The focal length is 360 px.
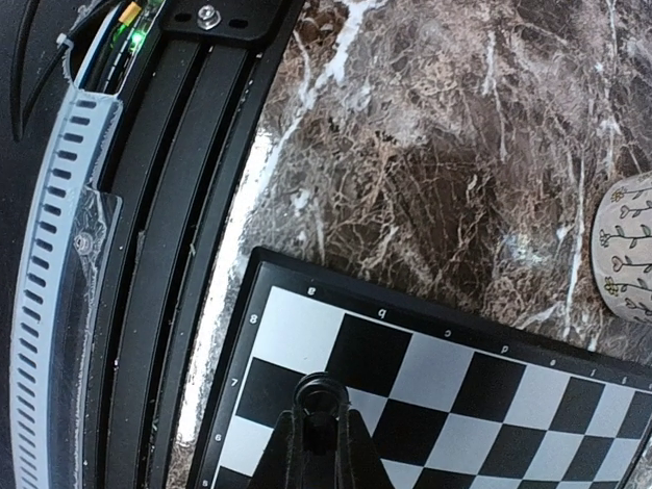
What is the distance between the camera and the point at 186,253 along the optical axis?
0.555 ft

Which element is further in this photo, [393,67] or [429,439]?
[393,67]

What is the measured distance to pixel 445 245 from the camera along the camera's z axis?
0.166m

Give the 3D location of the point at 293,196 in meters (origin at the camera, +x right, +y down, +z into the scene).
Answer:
(-0.015, -0.023, 0.167)

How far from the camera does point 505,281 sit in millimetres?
166

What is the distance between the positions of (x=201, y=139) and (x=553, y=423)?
0.237 meters

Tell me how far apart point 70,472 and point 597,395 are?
326 millimetres

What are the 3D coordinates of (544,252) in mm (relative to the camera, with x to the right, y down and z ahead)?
(116, 4, 166)

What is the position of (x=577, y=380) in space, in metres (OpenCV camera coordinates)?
(0.133, 0.071, 0.147)

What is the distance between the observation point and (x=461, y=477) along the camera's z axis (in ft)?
0.478

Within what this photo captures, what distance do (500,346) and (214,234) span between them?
0.146 meters

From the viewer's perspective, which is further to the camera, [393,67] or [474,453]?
[393,67]

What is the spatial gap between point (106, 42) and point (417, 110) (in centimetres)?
19.3

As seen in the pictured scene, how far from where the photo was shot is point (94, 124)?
0.544 ft

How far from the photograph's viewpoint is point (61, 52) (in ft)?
0.531

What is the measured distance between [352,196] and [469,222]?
5.9 centimetres

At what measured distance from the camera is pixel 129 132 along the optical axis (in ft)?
0.548

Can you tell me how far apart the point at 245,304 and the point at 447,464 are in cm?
12.6

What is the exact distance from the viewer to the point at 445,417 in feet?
0.483

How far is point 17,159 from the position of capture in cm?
16.5
